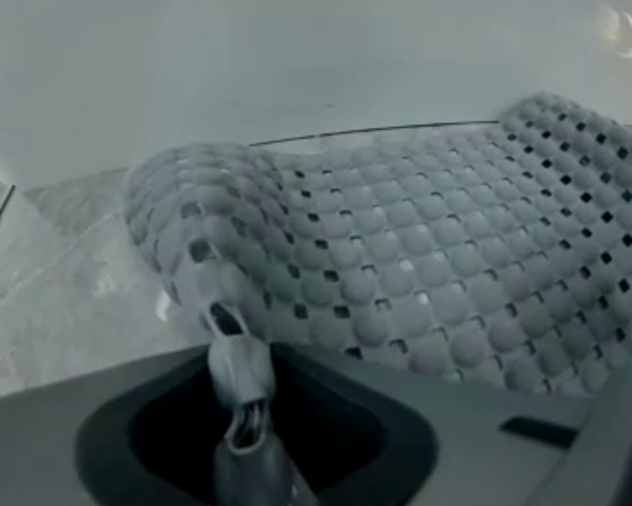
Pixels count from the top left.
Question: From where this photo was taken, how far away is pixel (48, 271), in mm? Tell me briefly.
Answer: The estimated depth of pixel (48, 271) from the camera is 188 mm.

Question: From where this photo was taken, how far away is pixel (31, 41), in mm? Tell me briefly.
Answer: The estimated depth of pixel (31, 41) from the camera is 120 mm.

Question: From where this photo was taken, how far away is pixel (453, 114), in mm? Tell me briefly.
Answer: The estimated depth of pixel (453, 114) from the camera is 284 mm.

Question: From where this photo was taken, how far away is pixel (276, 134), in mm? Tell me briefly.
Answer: The estimated depth of pixel (276, 134) from the camera is 277 mm.

